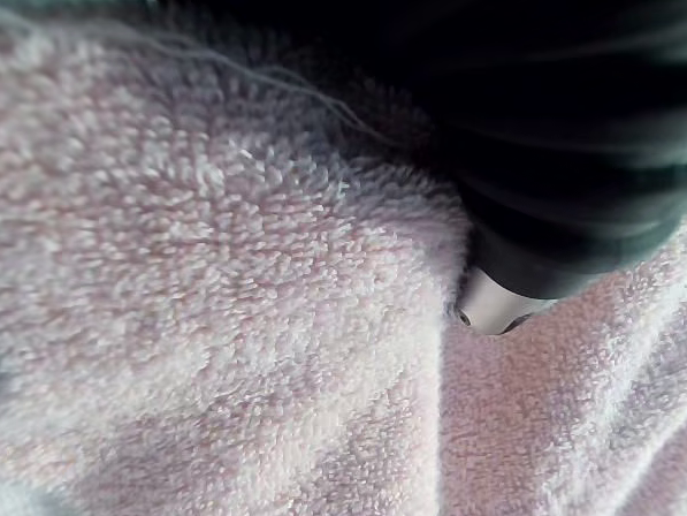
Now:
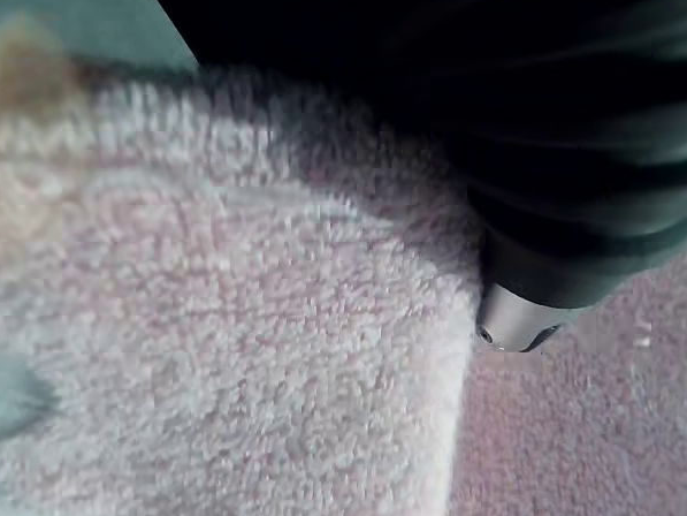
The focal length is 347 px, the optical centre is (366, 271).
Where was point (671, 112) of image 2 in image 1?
on the gripper
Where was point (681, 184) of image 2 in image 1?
on the gripper
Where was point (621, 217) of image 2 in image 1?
on the gripper
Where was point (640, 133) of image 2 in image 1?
on the gripper
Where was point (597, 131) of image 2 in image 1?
on the gripper
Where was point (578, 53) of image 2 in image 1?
on the gripper
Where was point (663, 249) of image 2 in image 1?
on the gripper
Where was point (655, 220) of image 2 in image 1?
on the gripper
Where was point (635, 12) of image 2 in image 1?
on the gripper
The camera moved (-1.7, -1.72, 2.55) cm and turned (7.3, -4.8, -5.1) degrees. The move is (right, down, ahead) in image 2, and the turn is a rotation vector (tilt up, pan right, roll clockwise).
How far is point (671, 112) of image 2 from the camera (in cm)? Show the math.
Match in image 1: it moves with the camera, so can't triangulate
Depth by eye: about 4.6 cm
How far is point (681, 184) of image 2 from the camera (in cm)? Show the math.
Match in image 1: it moves with the camera, so can't triangulate
Depth by eye: about 5.2 cm
